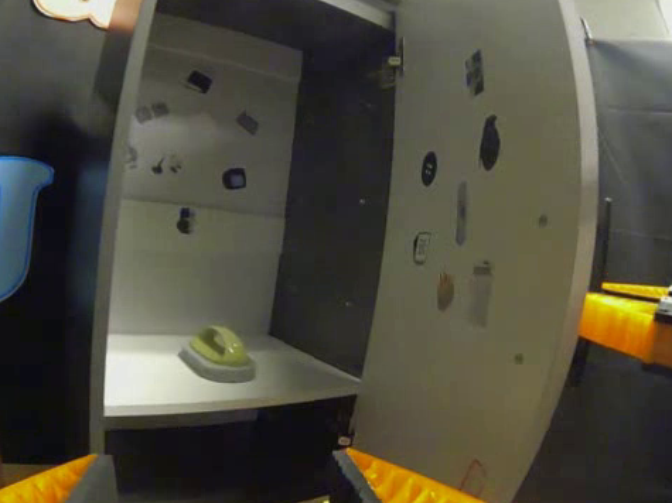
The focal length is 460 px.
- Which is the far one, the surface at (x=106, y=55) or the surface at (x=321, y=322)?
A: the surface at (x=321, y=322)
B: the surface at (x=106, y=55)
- A
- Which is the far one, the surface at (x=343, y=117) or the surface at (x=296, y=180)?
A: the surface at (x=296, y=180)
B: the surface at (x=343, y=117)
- A
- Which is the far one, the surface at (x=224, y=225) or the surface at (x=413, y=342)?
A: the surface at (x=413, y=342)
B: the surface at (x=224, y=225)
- B
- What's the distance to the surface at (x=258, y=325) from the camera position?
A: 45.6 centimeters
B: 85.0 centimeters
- B
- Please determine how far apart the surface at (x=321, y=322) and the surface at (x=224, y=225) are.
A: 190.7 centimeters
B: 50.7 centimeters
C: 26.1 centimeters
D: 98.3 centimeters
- C
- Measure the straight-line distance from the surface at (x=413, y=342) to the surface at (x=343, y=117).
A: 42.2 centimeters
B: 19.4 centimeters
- A
